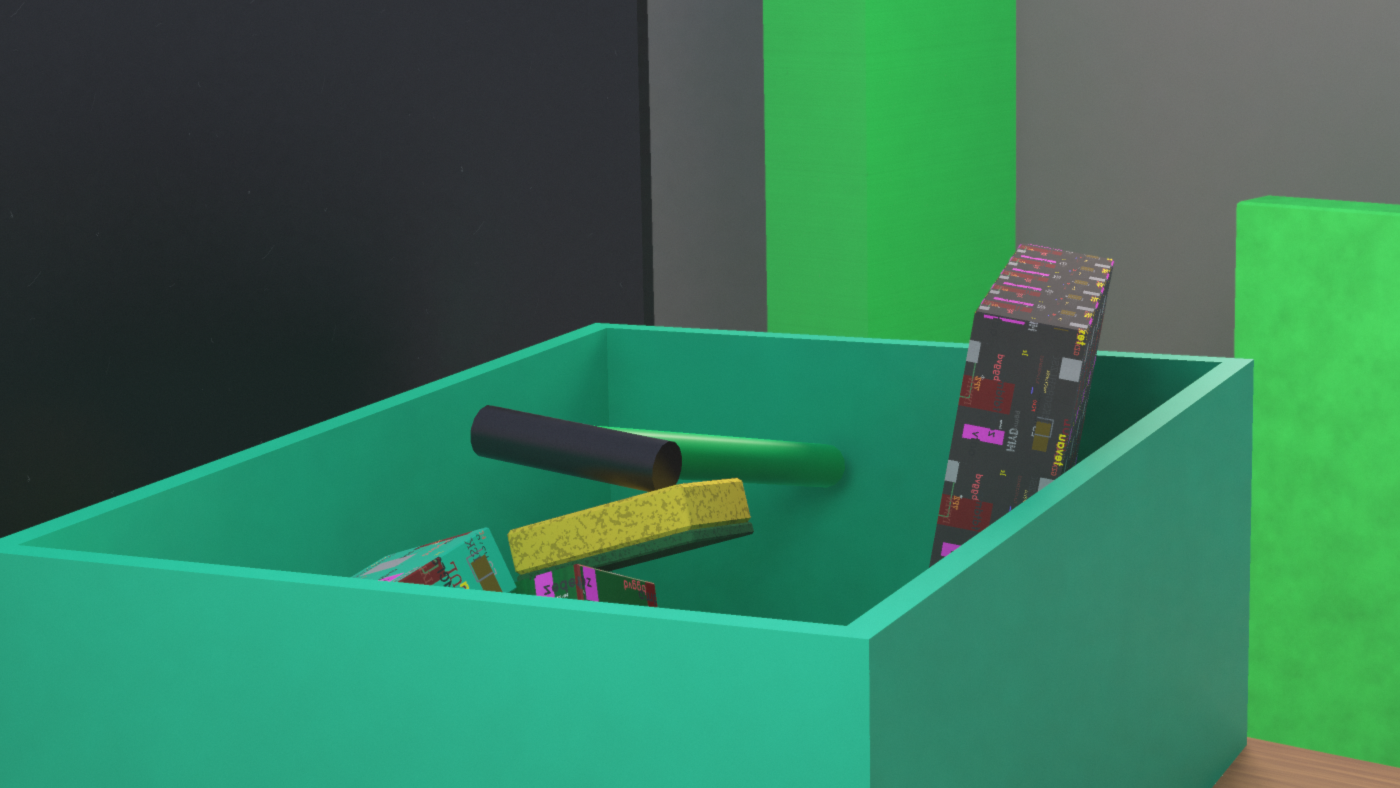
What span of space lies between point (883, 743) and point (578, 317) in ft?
2.724

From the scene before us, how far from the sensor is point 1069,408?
4.359ft

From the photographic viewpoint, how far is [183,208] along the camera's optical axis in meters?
1.681

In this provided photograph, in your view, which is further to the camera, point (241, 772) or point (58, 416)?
point (58, 416)

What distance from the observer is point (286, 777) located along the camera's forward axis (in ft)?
3.824

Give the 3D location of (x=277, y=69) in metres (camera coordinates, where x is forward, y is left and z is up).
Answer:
(1.707, 0.249, 0.191)

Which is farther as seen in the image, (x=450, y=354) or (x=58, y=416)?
(x=450, y=354)

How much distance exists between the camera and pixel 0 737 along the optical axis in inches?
48.09

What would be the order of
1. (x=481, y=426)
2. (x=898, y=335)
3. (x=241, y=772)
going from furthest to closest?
(x=898, y=335), (x=481, y=426), (x=241, y=772)

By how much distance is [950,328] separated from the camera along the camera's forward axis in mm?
4466

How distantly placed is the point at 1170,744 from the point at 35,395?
2.167 feet

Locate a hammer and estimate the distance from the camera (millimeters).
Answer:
(648, 454), 1409 millimeters

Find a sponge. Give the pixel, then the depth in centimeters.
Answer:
(634, 529), 137.7 centimeters

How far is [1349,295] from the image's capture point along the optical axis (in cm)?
412.2

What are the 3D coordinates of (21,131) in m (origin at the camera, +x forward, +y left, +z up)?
(1.612, 0.377, 0.146)

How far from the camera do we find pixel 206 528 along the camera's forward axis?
1.348 m

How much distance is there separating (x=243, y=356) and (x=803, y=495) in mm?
342

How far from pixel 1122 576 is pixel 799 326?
3.023m

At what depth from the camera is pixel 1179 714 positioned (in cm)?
148.2
